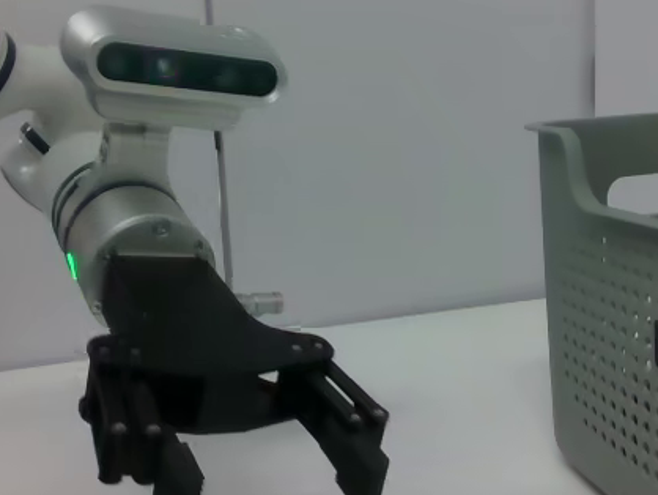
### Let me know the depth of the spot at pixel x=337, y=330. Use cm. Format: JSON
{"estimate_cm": 84.8}

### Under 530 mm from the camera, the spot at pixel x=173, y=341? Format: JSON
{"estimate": true}

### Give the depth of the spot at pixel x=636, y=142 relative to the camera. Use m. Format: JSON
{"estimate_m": 0.587}

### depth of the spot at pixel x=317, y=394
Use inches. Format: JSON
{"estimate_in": 16.1}

